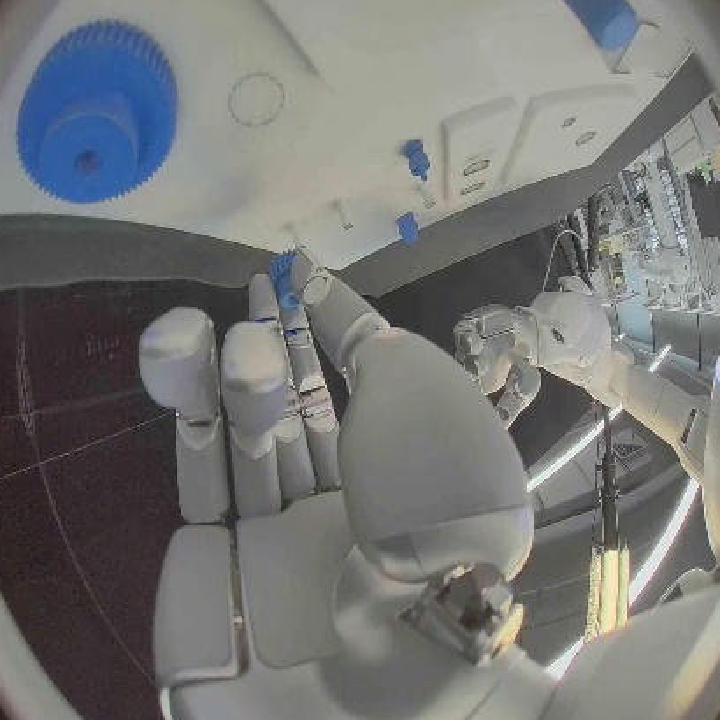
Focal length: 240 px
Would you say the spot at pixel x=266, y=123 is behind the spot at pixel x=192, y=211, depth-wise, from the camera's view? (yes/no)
No

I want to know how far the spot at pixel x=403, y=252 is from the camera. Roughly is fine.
37 cm

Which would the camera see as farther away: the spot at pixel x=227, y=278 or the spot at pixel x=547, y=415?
The spot at pixel x=547, y=415

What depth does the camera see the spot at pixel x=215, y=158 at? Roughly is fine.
9 cm

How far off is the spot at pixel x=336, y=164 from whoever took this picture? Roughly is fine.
13 cm

